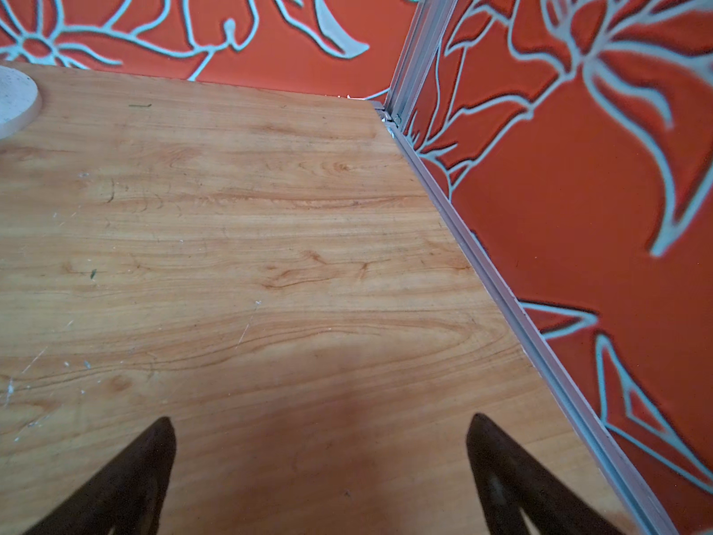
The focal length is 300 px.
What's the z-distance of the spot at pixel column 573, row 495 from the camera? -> The spot at pixel column 573, row 495 sits about 2.8in away.
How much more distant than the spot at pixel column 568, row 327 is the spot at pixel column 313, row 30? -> by 3.1in
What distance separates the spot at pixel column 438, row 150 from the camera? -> The spot at pixel column 438, row 150 sits about 17.2in away.
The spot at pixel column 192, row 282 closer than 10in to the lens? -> yes
